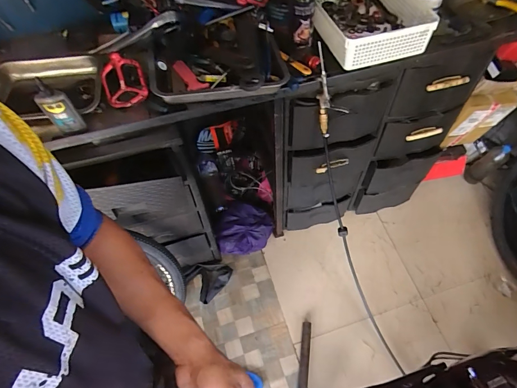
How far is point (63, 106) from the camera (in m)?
0.672
